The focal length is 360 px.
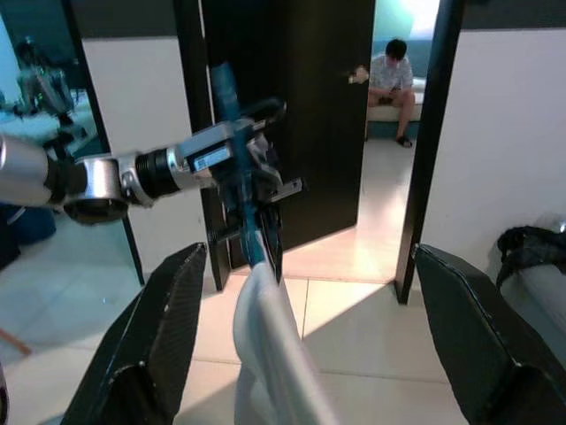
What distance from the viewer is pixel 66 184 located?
0.378m

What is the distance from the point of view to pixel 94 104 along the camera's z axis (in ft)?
3.866

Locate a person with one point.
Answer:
[393,80]

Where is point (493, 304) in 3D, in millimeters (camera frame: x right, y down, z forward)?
(46, 21, 77)

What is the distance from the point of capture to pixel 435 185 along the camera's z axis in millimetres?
1135

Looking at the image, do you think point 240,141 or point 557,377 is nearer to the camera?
point 557,377

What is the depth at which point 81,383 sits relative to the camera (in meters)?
0.066

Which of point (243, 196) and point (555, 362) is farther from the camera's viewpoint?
point (243, 196)

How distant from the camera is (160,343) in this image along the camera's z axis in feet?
0.234

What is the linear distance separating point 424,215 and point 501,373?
1.192 m

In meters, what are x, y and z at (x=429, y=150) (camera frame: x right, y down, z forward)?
(0.463, -0.183, 1.114)

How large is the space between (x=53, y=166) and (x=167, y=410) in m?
0.376

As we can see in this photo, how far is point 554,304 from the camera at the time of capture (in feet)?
3.130

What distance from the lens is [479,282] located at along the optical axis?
84 mm

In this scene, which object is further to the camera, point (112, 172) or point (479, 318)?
point (112, 172)

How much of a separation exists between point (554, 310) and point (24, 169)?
1.186 m

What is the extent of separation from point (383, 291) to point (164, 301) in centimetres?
142.0

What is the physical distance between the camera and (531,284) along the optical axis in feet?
3.371
